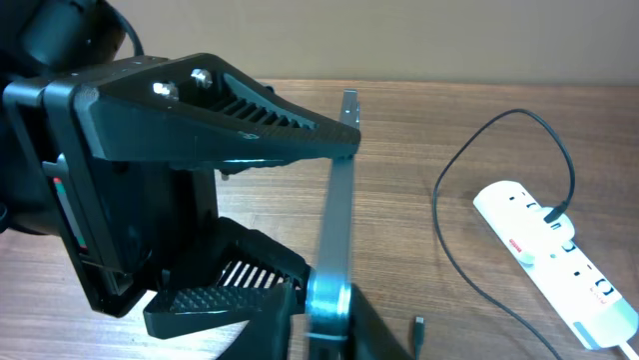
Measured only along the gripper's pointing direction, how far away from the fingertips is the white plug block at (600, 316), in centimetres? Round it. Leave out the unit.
18
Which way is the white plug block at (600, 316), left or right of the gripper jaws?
right
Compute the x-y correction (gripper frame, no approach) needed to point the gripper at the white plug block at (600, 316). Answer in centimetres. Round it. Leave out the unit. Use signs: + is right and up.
(30, -21)
